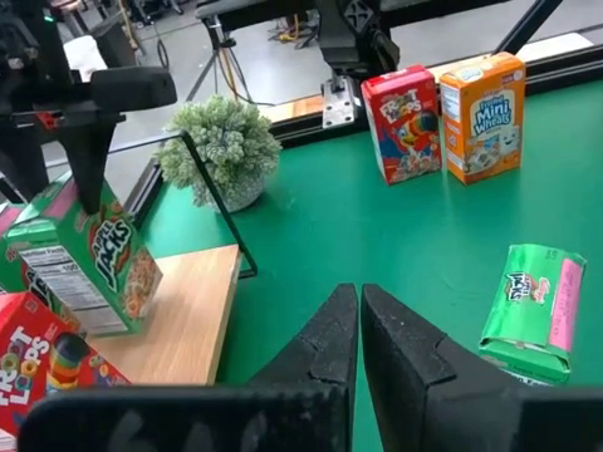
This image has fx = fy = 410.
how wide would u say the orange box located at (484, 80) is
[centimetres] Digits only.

8.2

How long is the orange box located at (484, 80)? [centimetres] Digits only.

12.8

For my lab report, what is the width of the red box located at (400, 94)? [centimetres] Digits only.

7.5

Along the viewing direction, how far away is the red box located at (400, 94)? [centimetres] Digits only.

43.4

